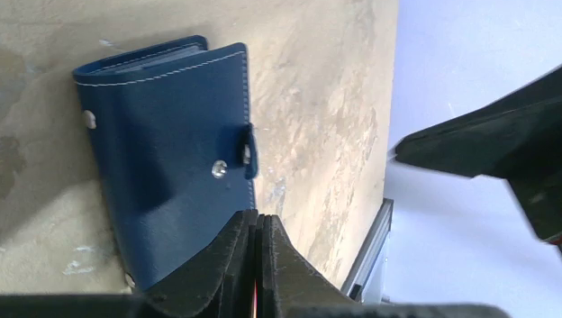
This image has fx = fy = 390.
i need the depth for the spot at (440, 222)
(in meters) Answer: about 0.721 m
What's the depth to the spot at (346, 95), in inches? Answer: about 15.7 in
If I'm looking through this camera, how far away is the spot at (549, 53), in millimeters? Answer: about 494 mm
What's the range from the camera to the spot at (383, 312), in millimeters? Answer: about 32 mm
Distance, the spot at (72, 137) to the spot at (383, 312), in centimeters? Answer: about 13.7 cm
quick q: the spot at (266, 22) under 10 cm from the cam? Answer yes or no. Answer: no
